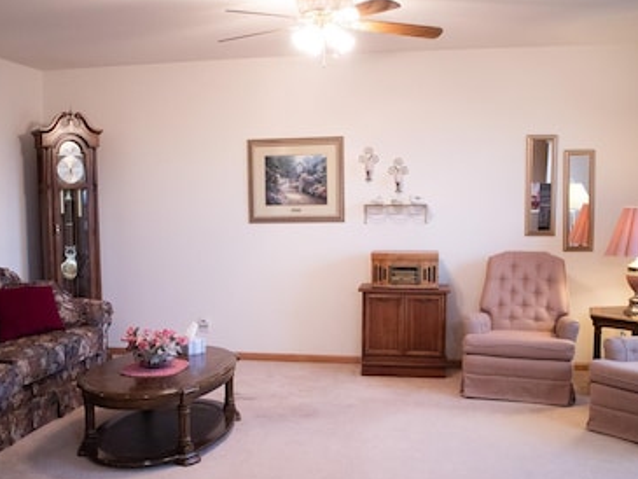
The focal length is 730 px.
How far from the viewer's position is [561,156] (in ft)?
20.6

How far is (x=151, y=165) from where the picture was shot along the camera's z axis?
6.67m

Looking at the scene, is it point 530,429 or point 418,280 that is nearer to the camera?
point 530,429

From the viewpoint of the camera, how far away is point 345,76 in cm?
644

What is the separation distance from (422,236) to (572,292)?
1.30m

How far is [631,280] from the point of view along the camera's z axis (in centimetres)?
568

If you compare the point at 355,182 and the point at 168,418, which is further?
the point at 355,182

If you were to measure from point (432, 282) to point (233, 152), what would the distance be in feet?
6.91

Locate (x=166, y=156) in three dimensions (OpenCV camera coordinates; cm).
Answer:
(-141, -77, 665)

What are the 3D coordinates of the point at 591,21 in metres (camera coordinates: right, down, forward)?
(1.88, -1.51, 5.37)

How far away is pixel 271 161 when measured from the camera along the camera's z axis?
654 centimetres

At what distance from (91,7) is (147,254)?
9.02ft

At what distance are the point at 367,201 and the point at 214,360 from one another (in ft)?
8.04

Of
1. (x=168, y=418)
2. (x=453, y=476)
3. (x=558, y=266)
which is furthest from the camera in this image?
(x=558, y=266)

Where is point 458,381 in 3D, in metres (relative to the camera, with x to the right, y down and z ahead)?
(1.10, 1.14, 5.89)

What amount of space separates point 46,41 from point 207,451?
3313mm

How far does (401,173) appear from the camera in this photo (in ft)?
21.0

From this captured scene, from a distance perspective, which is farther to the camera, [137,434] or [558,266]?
[558,266]

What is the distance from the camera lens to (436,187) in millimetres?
6405

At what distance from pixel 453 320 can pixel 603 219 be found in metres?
1.46

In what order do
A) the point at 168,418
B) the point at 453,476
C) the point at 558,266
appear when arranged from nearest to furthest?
the point at 453,476 < the point at 168,418 < the point at 558,266

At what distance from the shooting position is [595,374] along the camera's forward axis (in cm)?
472

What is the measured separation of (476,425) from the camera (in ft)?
15.7
